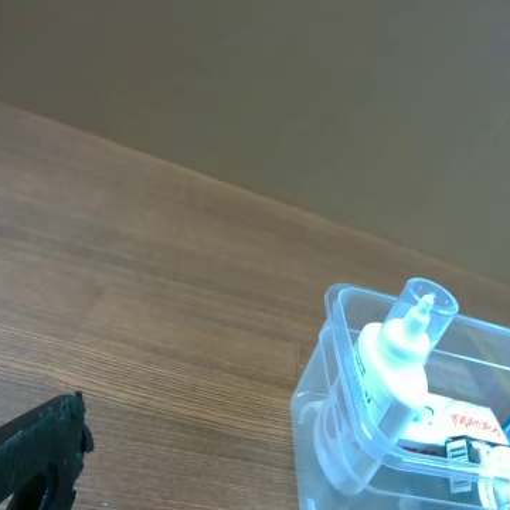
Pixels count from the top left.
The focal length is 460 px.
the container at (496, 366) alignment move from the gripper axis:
15 centimetres to the right and 17 centimetres down
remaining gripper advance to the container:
22 centimetres
